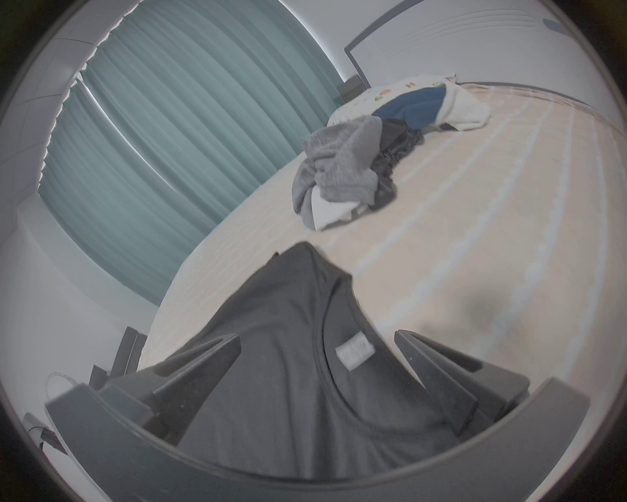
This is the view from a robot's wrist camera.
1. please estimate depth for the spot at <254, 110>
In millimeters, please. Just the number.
1029
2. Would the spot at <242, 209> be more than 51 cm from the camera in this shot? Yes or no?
yes
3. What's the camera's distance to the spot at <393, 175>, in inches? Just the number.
11.3
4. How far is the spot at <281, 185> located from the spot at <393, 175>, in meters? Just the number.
0.538
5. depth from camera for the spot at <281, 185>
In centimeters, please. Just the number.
71.6
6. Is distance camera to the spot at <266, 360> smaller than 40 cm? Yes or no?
yes
